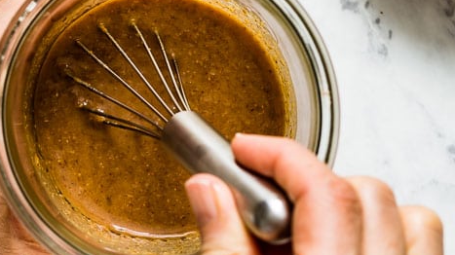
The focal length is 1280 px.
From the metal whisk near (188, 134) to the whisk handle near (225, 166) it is 0.024 m.
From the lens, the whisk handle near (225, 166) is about 0.361 m away.
